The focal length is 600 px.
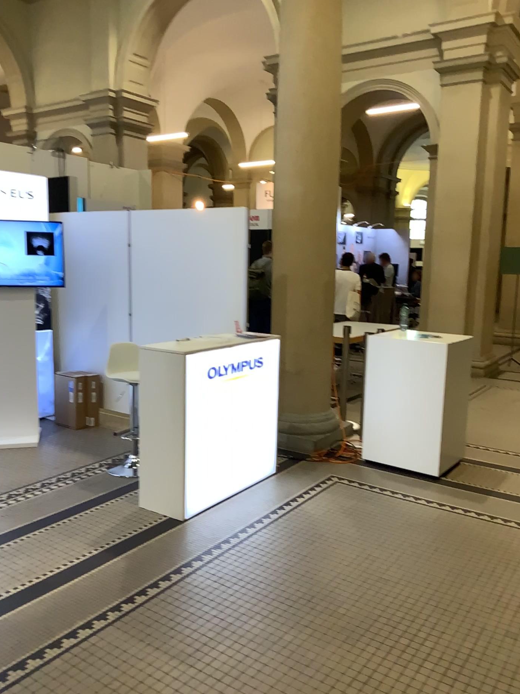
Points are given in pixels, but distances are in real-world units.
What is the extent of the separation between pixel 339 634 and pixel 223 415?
1.64 metres

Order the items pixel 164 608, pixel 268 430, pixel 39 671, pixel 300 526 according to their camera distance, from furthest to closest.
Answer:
pixel 268 430 → pixel 300 526 → pixel 164 608 → pixel 39 671

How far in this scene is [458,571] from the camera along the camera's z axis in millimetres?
3025

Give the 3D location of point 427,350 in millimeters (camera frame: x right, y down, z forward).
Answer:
(1189, 27, 4285)

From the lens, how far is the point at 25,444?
4.99m

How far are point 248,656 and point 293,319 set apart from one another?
2965 mm

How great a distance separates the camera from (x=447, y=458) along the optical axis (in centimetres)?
443

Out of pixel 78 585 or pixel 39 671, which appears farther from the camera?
pixel 78 585

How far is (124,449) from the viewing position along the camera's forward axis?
4.81 meters

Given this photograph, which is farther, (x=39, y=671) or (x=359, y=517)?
(x=359, y=517)

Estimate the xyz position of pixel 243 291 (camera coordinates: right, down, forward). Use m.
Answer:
(-0.13, -0.43, 4.70)

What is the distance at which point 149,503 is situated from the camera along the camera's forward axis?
372cm

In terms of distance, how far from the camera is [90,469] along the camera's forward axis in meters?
4.44

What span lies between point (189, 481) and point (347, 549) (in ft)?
3.26

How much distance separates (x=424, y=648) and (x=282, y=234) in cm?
324

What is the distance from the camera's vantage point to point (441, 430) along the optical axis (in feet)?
14.2

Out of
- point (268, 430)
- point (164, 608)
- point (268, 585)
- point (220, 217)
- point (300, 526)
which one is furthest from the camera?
point (220, 217)

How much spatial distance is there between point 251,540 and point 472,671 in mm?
1355

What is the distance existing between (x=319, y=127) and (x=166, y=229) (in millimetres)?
1468

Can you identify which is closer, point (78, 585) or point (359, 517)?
point (78, 585)

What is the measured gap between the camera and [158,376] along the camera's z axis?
356cm

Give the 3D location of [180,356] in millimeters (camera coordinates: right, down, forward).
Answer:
(-458, 55, 3501)

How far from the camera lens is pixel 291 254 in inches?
191
